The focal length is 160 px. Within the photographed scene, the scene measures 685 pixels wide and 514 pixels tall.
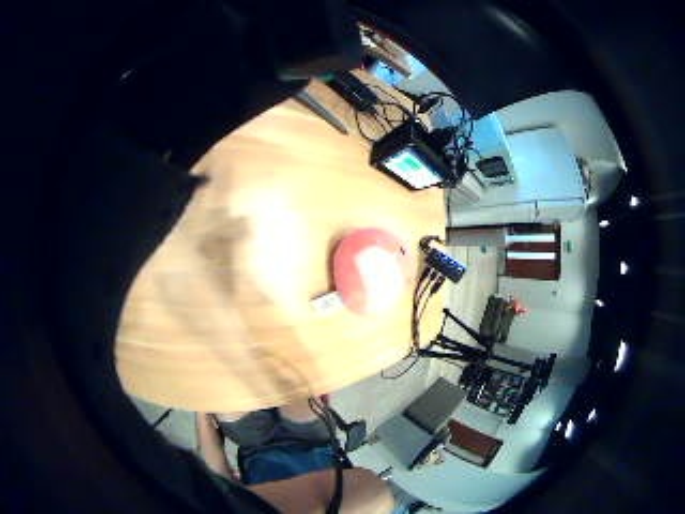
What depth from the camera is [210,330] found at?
15.1 centimetres

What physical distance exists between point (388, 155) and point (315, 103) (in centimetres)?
15.4

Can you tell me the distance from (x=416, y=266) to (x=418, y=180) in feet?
0.582

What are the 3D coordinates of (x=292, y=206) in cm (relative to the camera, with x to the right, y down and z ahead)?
(-7.6, -5.6, 21.1)

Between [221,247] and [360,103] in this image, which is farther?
[360,103]

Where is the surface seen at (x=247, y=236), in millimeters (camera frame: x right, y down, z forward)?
(-126, -14, 182)

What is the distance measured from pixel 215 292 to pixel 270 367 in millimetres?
133

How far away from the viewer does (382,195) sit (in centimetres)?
28.8

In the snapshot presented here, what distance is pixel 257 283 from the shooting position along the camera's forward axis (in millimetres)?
187

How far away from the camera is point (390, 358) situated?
30.1 centimetres

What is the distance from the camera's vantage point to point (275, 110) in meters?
0.192

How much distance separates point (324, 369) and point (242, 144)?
36.7cm

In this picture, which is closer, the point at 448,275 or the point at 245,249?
the point at 245,249

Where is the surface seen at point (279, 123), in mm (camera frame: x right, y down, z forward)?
(-106, -193, 197)

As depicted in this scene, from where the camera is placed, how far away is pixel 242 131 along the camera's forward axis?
17.2cm

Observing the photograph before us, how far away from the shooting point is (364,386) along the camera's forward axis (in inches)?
41.96

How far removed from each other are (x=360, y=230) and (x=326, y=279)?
0.288ft

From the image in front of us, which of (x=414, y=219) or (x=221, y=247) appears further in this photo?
(x=414, y=219)

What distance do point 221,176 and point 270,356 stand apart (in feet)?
0.834

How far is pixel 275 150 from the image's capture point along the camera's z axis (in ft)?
0.647

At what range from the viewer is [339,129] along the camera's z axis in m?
0.242
